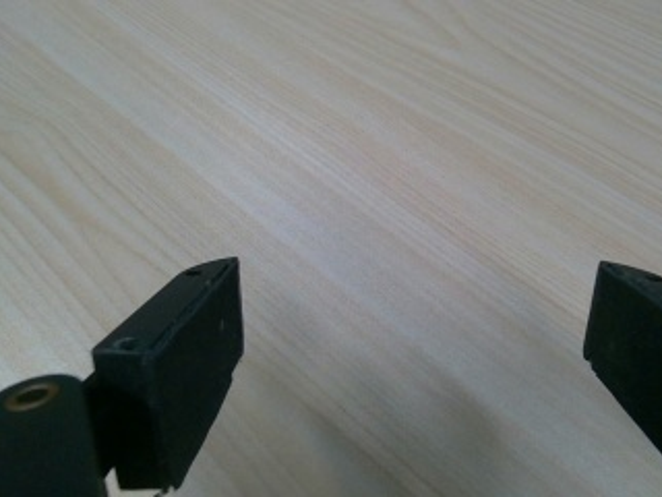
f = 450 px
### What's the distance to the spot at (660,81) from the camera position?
About 20.1 cm.

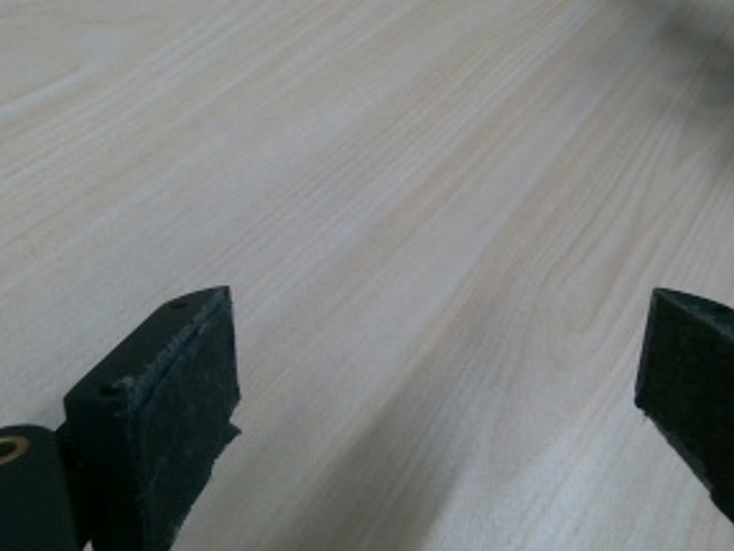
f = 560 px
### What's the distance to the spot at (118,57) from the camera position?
About 17.1 cm.

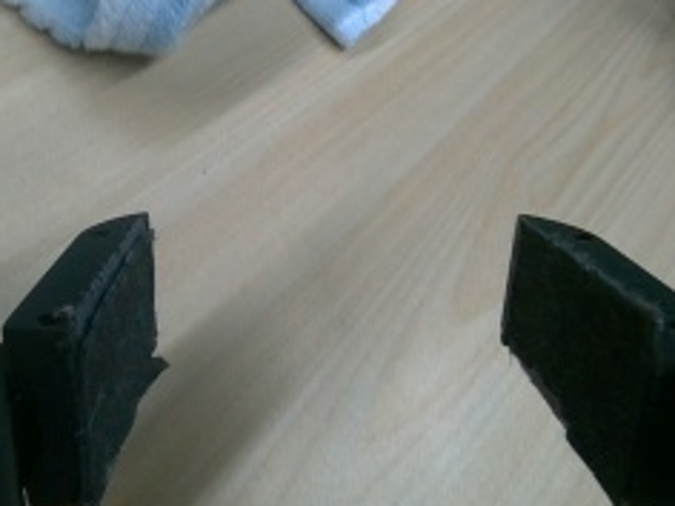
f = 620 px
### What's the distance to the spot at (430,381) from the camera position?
About 16.1 cm.

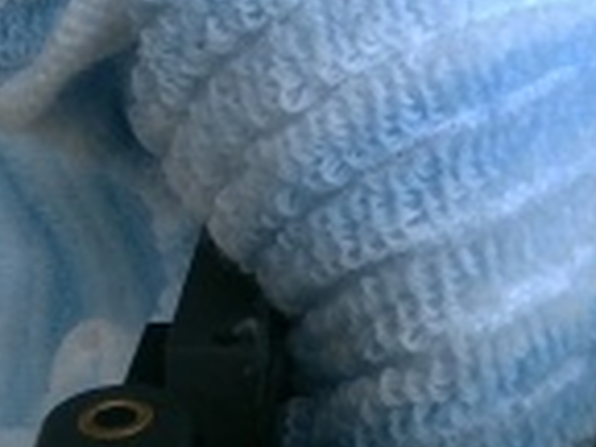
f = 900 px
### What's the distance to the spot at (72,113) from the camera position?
About 11.4 cm.

